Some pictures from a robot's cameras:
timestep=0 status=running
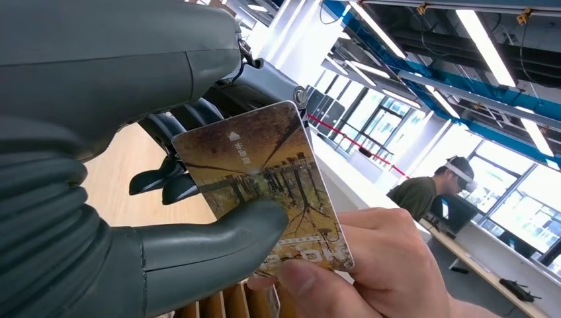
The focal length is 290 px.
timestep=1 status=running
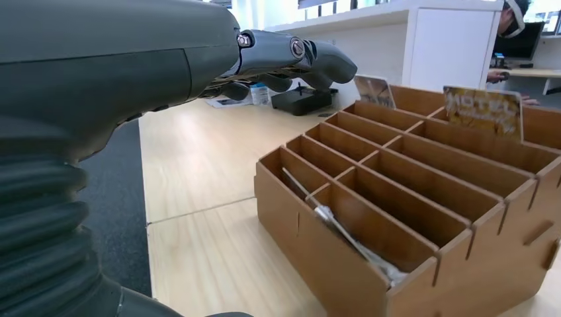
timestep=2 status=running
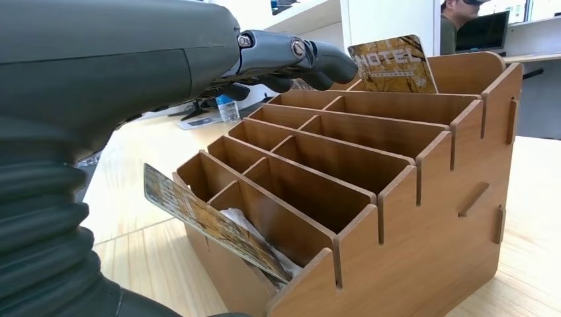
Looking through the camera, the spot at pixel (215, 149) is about 0.3 meters away.
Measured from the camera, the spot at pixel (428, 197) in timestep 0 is 1.8 meters away.
